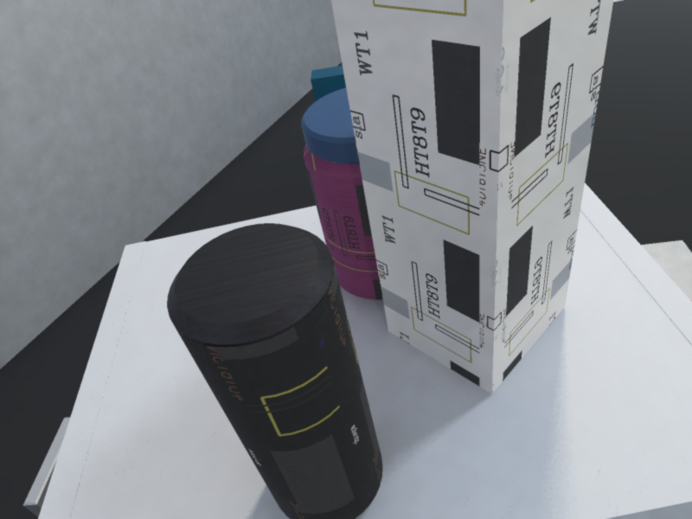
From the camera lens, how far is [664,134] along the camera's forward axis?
2870mm

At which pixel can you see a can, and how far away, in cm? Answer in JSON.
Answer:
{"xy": [282, 365], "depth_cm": 15.1}

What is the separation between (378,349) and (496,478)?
9.4 cm

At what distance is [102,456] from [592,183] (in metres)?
2.794

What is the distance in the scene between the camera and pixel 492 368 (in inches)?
9.81

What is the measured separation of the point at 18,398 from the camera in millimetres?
2216

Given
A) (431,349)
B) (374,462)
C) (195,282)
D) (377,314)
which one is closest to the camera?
(195,282)

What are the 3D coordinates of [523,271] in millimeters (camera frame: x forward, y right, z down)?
(229, 78, 5)

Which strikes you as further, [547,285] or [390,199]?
[547,285]

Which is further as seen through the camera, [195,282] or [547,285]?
[547,285]

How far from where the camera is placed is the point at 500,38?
0.148m

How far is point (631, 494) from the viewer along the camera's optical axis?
0.716 feet

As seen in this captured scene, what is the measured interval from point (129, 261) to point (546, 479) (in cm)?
32.3

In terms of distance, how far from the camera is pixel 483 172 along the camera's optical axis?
0.182 m

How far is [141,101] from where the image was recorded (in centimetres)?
276.2

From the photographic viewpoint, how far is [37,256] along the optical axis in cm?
242.1

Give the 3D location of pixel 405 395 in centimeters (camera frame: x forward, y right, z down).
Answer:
(27.2, 3.1, 7.1)

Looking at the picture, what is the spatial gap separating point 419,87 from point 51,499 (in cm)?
26.3
